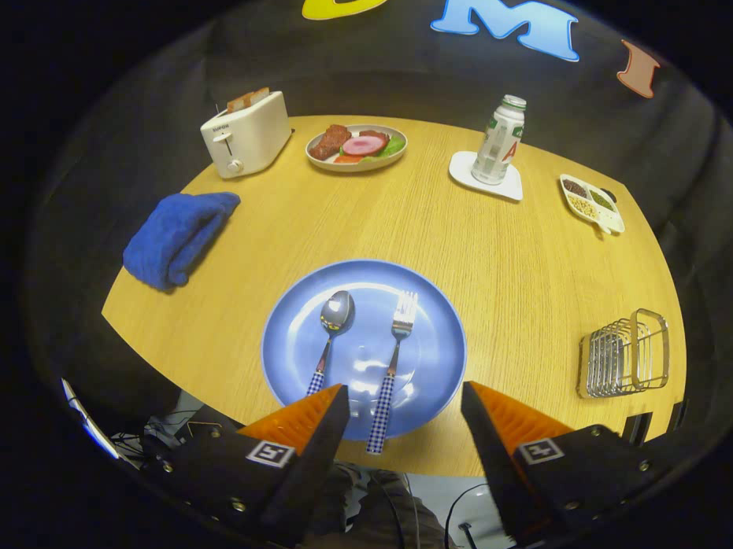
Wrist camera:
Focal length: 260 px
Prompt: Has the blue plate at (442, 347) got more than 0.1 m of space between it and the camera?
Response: Yes.

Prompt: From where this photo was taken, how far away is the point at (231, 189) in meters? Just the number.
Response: 0.461

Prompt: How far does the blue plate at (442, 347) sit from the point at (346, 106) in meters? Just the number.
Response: 0.810

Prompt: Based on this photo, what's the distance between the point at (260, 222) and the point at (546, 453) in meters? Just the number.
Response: 0.442

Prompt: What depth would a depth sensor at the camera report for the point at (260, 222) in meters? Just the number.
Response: 0.387

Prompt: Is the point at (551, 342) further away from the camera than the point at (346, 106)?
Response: No.

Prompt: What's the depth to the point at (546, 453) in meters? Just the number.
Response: 0.048

